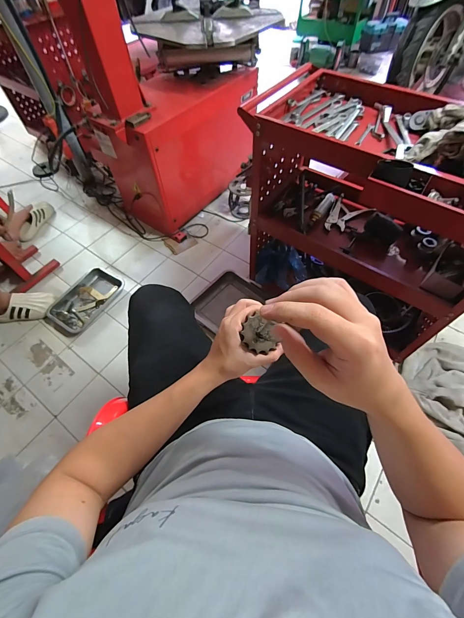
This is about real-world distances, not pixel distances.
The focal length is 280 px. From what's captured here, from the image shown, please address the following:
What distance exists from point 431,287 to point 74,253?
4.943ft

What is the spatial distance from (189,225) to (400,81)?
107.9cm

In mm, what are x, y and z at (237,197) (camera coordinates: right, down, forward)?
(31, -617, 1522)

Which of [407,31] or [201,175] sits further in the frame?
[201,175]

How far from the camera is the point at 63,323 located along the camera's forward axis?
3.806ft

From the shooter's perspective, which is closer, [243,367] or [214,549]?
[214,549]

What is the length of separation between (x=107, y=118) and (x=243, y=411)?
1184mm

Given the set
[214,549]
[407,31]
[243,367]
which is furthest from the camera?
[407,31]

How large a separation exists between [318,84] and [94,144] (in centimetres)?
102.7

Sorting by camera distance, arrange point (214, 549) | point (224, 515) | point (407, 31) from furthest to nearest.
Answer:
point (407, 31), point (224, 515), point (214, 549)

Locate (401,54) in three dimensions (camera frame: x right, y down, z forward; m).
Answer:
(0.650, -0.978, 1.059)

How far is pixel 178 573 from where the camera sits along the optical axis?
0.187m

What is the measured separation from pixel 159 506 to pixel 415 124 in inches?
37.26

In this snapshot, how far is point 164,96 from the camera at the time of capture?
1249 millimetres

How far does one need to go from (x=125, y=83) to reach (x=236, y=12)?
56.5 centimetres

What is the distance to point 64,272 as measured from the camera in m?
1.324

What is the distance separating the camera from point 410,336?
1.001 metres

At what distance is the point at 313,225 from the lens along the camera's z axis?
936 mm

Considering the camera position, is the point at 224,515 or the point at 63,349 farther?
the point at 63,349

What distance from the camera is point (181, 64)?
1146 millimetres

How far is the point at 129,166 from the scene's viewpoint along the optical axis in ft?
4.146

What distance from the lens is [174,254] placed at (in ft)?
4.520

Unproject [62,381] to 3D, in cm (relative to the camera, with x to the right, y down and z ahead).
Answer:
(-64.2, 27.4, 104.3)
